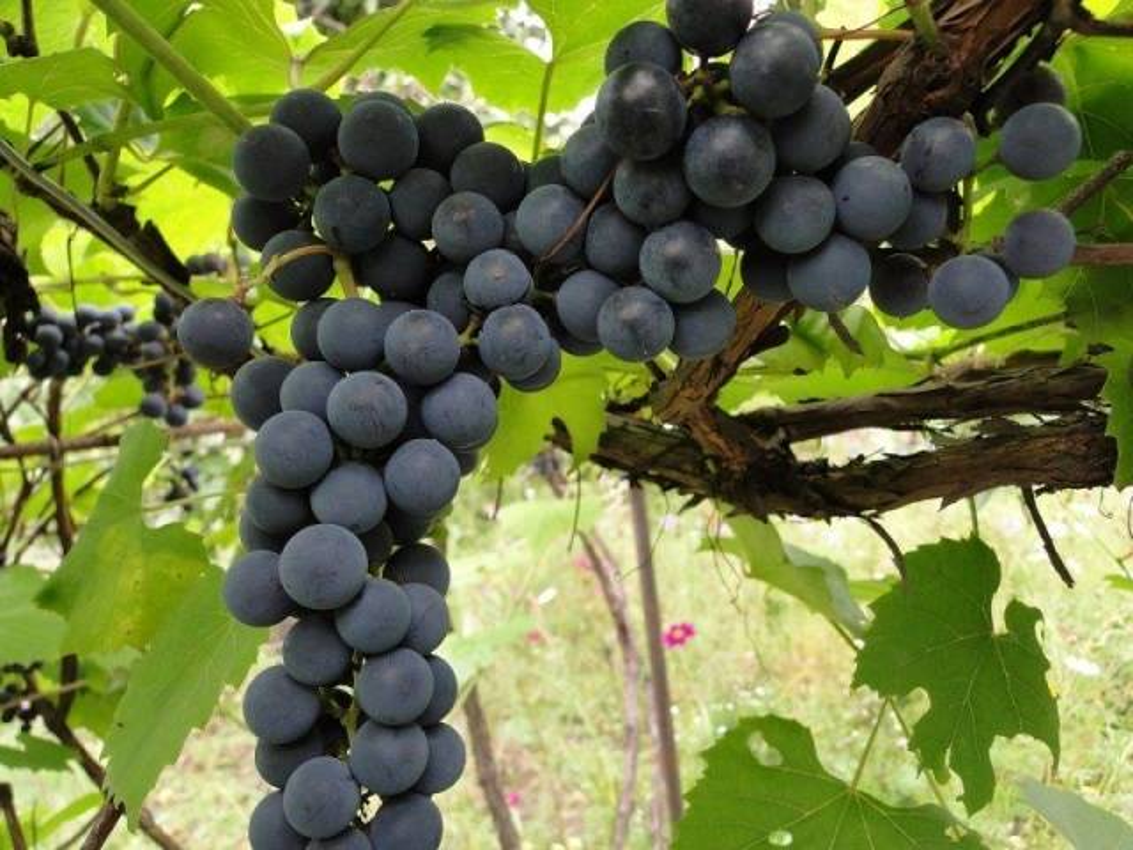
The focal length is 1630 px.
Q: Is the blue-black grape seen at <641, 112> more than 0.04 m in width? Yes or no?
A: No
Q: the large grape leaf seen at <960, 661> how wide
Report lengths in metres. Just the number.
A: 0.075
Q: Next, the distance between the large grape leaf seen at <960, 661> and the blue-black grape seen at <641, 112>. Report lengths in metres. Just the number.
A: 0.230
